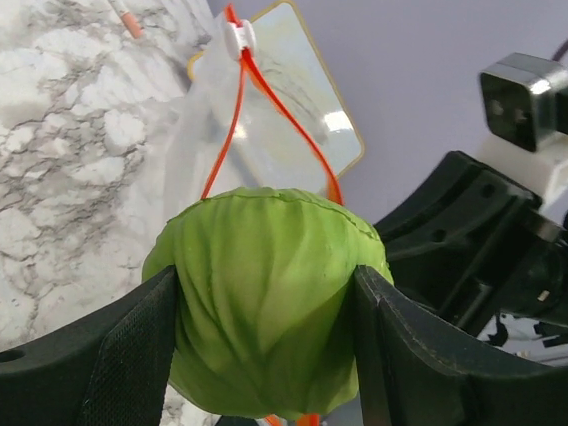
### How far off is point (313,381) from whoever took this picture? Use a full sentence.
Point (313,381) has a depth from the camera of 0.131 m.

### Please verify whether the lens is less than 0.9 m from point (176,81). Return a boolean.
True

### which is deeper point (95,342) or point (156,178)
Use a full sentence.
Between point (95,342) and point (156,178), the greater distance from the camera belongs to point (156,178).

### Tell me: point (114,124) or point (175,3), which is nearer the camera? Use a full sentence.
Of the two, point (114,124) and point (175,3), the one nearest the camera is point (114,124).

### Estimate, in the real 3D scene, the distance from point (342,325) to point (176,81). Use a full sentence.
The Euclidean distance from point (342,325) to point (176,81) measures 0.568 m.

